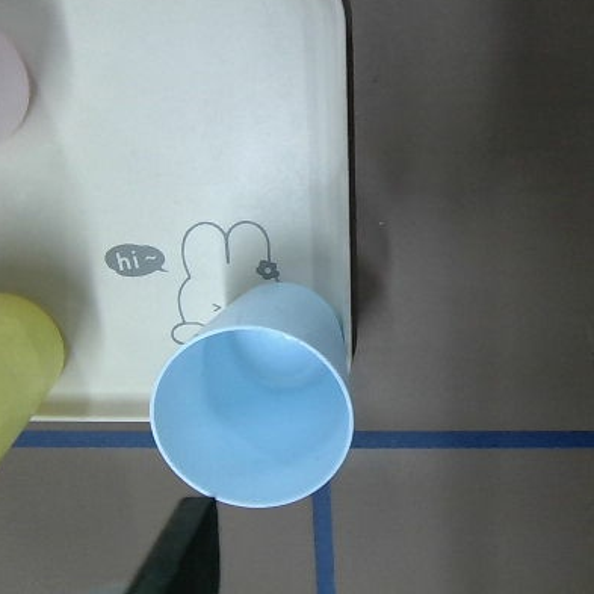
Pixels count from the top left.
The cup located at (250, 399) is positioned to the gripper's left.
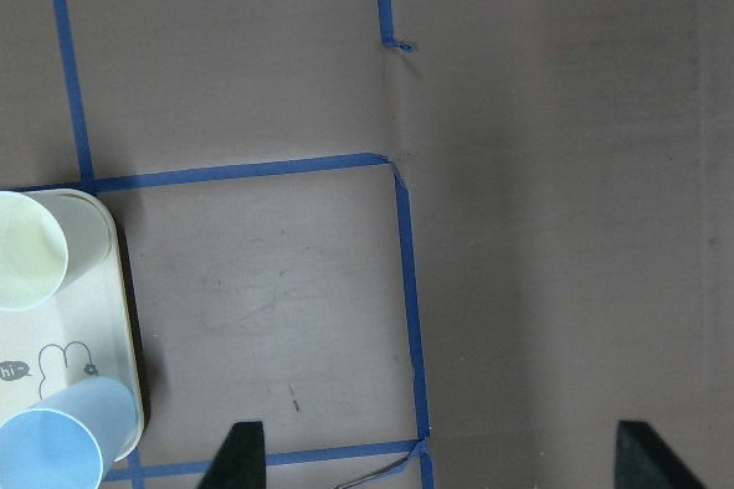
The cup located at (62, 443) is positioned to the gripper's left.
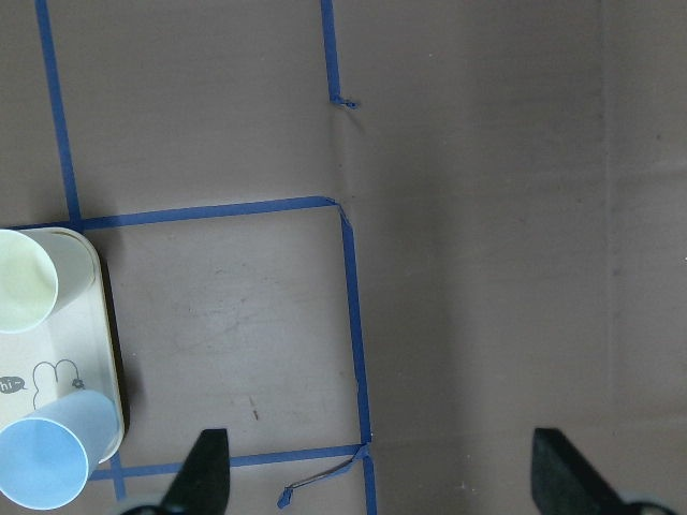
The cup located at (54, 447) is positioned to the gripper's left.
